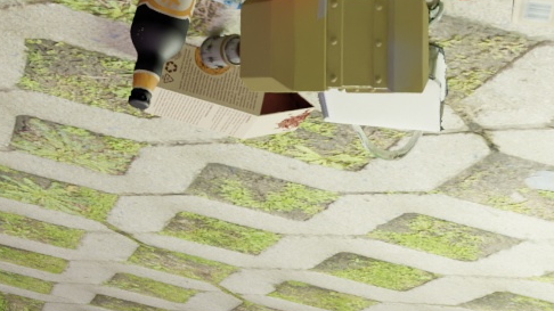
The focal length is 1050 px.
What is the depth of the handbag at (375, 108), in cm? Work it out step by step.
Edges: (323, 119), (446, 65)
Actual size ≈ 16.3 cm
Size in the image = √((446 - 323)² + (119 - 65)²) = 134 px
Distance = focal length × actual size / size in the image = 1050 × 16.3 / 134 = 127.7 cm
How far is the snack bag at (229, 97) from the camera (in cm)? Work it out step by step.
Edges: (164, 68), (298, 127)
Actual size ≈ 19.2 cm
Size in the image = √((298 - 164)² + (127 - 68)²) = 146 px
Distance = focal length × actual size / size in the image = 1050 × 19.2 / 146 = 138.1 cm
